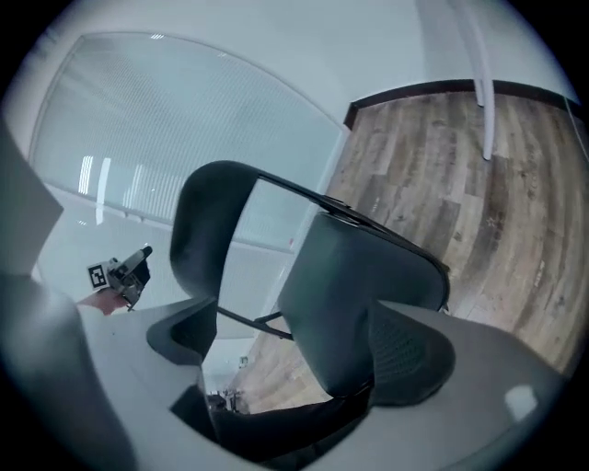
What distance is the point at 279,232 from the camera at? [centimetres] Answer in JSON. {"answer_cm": 101.3}
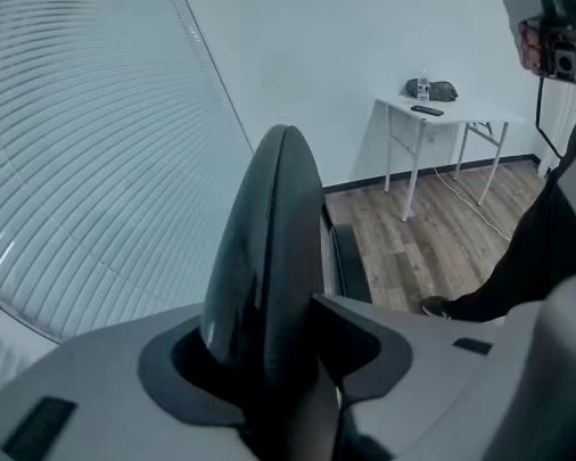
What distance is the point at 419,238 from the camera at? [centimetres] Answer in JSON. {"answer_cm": 105.5}
